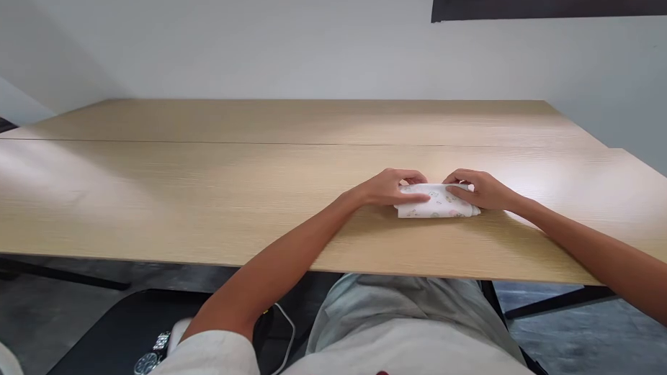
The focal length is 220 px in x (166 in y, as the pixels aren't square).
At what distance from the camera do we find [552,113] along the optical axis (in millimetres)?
569

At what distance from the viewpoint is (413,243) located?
0.345 m

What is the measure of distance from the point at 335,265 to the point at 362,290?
12.6cm

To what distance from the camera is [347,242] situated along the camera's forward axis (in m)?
0.376

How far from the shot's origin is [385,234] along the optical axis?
36.9 cm

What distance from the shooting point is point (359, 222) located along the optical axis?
0.398 m

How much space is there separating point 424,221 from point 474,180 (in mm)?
125

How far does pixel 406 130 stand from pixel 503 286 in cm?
102.6

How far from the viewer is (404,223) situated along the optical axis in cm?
37.3

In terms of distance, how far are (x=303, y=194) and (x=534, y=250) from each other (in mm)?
429

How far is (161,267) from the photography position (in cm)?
132.1

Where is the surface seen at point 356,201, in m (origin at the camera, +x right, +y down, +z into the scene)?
(0.039, 0.028, 0.359)

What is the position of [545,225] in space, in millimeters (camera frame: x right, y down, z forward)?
(312, 78, 275)

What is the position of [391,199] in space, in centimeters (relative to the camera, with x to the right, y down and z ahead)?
(9.5, 2.7, 35.8)

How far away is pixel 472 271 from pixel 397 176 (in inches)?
8.47

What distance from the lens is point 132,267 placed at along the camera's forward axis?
1.344 m

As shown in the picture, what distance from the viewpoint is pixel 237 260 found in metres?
0.403

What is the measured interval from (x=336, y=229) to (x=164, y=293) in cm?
70.9
